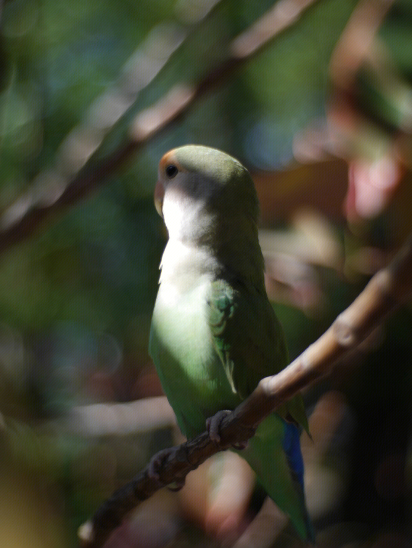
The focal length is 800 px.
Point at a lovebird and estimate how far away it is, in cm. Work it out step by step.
Position in the image: (223, 318)
Endpoints: (182, 148), (305, 540)
Size in pixels = sqrt((305 - 182)^2 + (540 - 148)^2) = 411 px
Real size: about 15.5 cm
Distance from the camera = focal length * real size / size in pixels = 800 * 15.5 / 411 = 30.2 cm
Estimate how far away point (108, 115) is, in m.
0.377
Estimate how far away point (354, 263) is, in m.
0.380
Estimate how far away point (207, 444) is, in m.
0.253
